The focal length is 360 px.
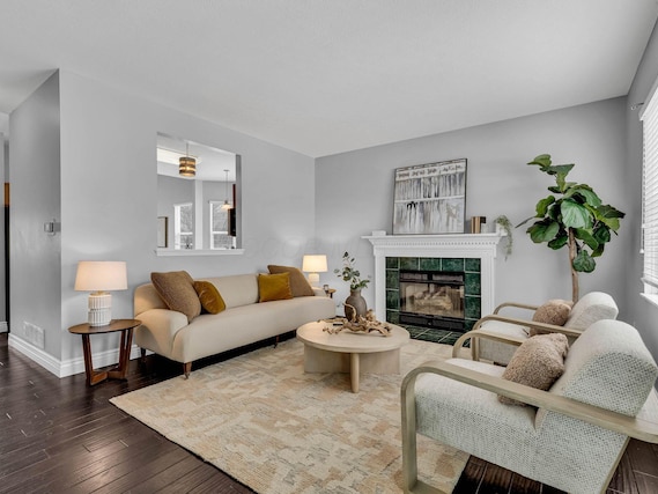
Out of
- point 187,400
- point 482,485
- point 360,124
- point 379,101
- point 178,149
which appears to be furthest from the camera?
point 178,149

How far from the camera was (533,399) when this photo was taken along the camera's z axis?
4.64ft

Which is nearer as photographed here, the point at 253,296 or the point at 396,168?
the point at 253,296

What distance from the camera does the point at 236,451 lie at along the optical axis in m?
2.02

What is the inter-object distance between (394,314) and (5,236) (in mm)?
5542

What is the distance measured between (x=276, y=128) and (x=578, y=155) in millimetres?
3607

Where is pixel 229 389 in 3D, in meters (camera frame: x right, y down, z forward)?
(-0.81, 1.16, 2.88)

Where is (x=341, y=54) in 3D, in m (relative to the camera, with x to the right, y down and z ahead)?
(0.10, -1.58, 2.97)

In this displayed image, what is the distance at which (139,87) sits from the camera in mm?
3462

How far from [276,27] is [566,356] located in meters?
2.71

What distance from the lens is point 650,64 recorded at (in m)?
2.83

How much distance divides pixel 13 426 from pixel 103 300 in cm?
104

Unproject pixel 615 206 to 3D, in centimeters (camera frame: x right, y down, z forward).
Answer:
(305, -43, 396)

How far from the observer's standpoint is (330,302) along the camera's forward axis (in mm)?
4876

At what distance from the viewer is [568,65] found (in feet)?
10.6

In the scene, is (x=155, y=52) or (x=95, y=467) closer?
(x=95, y=467)

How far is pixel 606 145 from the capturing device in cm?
400

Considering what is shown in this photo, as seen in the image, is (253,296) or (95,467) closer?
(95,467)

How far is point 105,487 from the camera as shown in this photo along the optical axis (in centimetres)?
170

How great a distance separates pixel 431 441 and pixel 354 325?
1.23 m

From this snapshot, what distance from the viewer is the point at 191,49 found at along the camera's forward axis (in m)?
2.82

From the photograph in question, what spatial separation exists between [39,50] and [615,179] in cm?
556

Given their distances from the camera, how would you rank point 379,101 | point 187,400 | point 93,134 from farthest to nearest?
point 379,101
point 93,134
point 187,400
